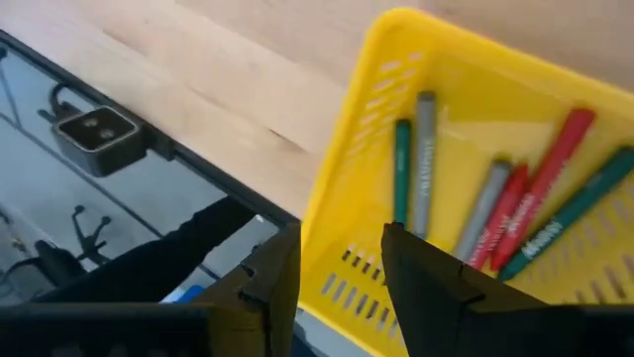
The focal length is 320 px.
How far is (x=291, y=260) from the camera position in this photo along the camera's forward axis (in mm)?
80

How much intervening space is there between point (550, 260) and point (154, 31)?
10.21 inches

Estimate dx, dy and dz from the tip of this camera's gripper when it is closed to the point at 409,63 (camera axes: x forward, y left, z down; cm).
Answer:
(1.7, -2.7, -6.5)

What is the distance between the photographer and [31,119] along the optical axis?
7.754 ft

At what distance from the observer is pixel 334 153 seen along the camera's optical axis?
11.8 cm

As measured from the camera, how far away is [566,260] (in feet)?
0.438

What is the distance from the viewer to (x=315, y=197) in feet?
0.439

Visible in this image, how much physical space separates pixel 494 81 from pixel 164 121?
8.89 inches

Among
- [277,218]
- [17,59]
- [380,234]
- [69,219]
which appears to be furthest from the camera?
[69,219]

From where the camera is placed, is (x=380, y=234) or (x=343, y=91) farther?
(x=380, y=234)

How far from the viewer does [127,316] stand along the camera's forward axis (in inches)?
1.35

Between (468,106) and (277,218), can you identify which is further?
(277,218)

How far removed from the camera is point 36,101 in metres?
2.187

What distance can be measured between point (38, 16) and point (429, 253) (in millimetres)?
353

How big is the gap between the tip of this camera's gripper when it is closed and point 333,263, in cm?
9.2

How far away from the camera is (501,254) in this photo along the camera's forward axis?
0.513 feet

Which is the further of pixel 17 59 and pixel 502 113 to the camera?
pixel 17 59

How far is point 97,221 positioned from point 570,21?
318.1 cm

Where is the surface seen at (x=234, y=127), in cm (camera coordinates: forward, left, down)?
(21.7, 5.4, -3.6)

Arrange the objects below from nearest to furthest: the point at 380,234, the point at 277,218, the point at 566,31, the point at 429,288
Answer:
the point at 429,288
the point at 566,31
the point at 380,234
the point at 277,218

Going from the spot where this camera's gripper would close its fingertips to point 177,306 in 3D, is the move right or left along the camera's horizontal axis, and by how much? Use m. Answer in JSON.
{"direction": "left", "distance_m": 0.025}

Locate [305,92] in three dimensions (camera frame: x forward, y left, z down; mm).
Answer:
(177, 5, -49)

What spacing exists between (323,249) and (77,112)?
23.4cm

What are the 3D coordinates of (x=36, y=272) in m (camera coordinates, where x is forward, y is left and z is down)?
(2.514, 2.198, 0.720)

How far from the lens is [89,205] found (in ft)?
8.448

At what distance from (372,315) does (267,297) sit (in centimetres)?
13.7

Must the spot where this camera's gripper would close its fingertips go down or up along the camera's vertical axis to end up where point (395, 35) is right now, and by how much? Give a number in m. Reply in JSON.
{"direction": "up", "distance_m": 0.061}
